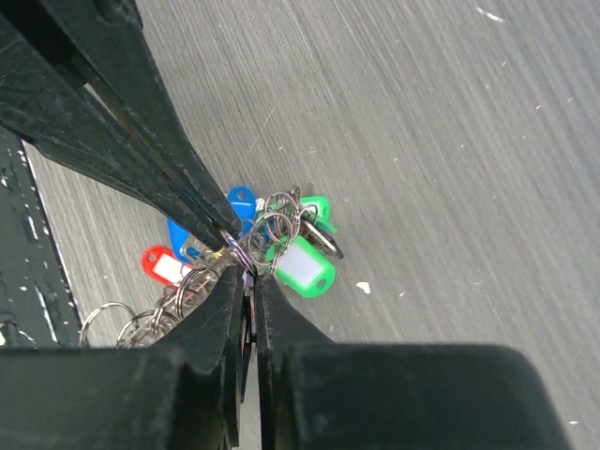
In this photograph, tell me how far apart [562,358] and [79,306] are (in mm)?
341

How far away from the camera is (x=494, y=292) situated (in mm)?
305

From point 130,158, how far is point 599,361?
34.7cm

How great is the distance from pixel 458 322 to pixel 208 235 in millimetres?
227

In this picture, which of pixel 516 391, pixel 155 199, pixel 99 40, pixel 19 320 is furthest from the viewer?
pixel 19 320

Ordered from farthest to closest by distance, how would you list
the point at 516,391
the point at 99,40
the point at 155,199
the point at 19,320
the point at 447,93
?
the point at 447,93
the point at 19,320
the point at 155,199
the point at 99,40
the point at 516,391

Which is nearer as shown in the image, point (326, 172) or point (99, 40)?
point (99, 40)

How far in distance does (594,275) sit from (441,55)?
20.0cm

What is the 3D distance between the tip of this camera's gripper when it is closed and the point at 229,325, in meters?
0.06

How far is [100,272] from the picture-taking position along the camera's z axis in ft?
0.88

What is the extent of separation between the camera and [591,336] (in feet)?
1.02

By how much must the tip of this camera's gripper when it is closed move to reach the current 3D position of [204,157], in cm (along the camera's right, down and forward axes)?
(-5.1, -6.9, 14.3)

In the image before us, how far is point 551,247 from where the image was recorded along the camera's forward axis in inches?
12.47

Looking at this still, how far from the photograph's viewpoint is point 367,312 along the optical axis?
29.0 centimetres

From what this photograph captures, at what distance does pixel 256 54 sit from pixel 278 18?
1.41 inches

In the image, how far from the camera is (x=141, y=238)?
27.5 cm

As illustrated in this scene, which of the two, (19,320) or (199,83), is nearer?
(19,320)

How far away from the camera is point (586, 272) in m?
0.32

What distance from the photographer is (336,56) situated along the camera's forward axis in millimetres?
317

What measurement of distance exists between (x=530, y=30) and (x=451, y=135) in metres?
0.11

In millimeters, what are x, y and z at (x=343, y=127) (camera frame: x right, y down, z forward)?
(32, -72, 309)

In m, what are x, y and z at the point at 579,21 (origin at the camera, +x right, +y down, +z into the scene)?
(0.224, -0.164, 0.351)

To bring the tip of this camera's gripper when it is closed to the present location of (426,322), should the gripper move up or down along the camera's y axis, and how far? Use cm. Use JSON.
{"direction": "down", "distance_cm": 4.9}

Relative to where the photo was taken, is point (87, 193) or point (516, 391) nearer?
point (516, 391)

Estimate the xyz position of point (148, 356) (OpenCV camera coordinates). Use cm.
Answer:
(-1.3, 1.2, 3.5)

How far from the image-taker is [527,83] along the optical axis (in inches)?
13.22

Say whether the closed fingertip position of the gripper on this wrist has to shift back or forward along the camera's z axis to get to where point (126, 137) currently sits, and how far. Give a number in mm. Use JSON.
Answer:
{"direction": "back", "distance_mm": 44}
